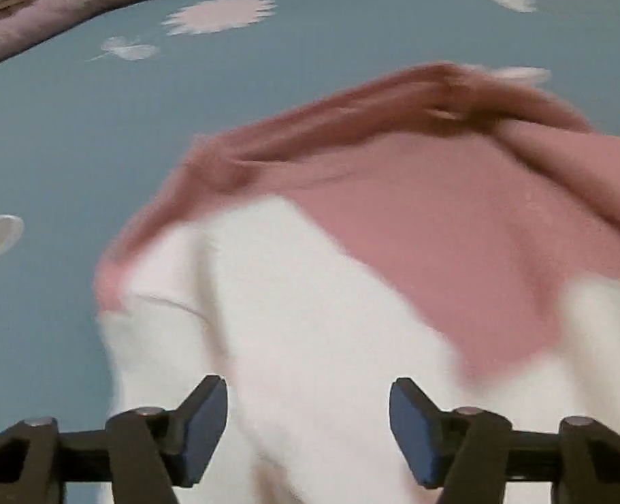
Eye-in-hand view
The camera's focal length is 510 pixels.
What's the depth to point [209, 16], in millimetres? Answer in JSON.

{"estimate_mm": 649}

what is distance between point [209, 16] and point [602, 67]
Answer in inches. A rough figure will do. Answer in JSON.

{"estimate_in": 20}

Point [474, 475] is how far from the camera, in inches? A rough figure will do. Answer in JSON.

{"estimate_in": 3}

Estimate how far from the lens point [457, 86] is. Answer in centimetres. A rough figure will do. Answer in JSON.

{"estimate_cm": 36}

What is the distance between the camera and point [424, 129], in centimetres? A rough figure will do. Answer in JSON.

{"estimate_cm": 38}

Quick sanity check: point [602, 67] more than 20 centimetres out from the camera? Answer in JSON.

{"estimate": true}

